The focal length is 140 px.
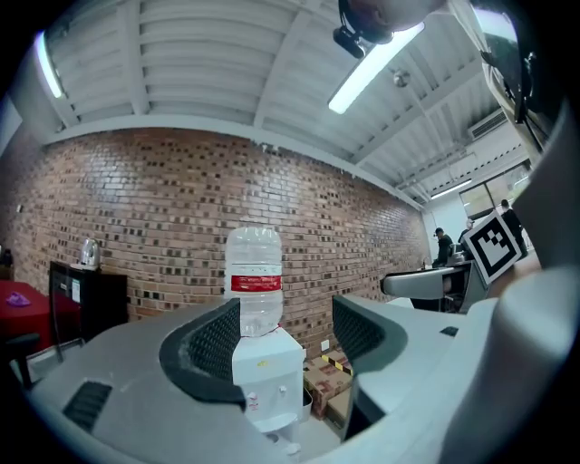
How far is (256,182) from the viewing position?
3.866 ft

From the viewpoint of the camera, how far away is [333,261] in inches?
51.85

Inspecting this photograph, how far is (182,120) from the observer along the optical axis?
998 millimetres

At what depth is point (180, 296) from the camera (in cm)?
72.3

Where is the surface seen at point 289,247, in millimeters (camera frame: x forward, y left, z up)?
(1155, -6, -147)

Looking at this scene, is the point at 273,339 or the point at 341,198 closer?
the point at 273,339

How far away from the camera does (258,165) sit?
4.060 ft

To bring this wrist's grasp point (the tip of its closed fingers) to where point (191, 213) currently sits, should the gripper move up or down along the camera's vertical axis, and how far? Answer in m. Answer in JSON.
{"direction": "up", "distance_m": 0.181}

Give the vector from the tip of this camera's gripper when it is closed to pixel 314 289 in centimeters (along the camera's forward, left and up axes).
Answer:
(104.1, -22.5, -47.3)

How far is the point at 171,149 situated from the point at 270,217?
1118mm

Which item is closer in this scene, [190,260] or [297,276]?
[190,260]

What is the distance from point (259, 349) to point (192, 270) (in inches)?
28.04

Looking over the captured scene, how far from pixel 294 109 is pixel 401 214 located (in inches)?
111.99

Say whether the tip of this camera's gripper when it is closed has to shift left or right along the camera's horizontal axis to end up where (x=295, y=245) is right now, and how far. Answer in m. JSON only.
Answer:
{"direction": "right", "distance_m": 0.054}

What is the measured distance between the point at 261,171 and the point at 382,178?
276.7 centimetres

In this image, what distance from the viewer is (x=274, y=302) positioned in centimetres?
47.8

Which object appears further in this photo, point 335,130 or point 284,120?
point 335,130

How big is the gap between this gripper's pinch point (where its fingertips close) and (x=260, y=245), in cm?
41.5

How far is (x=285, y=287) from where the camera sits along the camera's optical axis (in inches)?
41.25

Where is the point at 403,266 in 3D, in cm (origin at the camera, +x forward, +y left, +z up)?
(197.5, -204.6, -64.8)

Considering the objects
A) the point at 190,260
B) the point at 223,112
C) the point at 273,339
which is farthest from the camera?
the point at 223,112

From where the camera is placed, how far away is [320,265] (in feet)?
4.062

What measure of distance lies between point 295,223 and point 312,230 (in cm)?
18.2

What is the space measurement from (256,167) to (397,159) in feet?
8.719

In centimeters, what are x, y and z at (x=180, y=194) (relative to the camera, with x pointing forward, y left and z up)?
(87.7, 83.2, 28.0)

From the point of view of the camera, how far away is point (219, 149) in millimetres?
1104

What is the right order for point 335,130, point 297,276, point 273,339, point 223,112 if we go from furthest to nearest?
point 335,130, point 223,112, point 297,276, point 273,339
